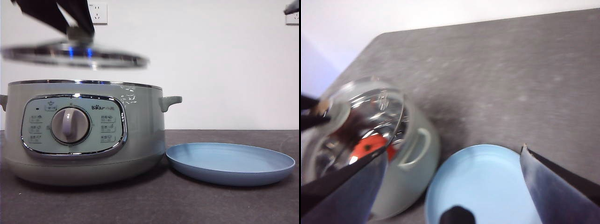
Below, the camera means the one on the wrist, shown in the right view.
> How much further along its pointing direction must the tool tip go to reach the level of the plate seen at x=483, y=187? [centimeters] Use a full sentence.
Ignoring sideways offset, the plate seen at x=483, y=187 is ahead of the fingertips along the tool axis by 18.8 cm.
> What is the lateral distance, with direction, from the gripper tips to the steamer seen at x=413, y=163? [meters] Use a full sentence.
The side offset from the fingertips to the steamer seen at x=413, y=163 works out to 0.061 m to the left.
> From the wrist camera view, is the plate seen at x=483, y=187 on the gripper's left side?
no
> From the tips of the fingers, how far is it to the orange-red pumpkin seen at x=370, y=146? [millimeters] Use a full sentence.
The Euclidean distance from the gripper fingertips to the orange-red pumpkin seen at x=370, y=146 is 315 mm.
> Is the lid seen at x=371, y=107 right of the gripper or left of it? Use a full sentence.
To grasp the lid seen at x=371, y=107, the jaws have to slide left.
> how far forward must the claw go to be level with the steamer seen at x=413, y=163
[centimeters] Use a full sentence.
Looking down the gripper's axis, the fingertips are behind the steamer seen at x=413, y=163 by 15.4 cm.
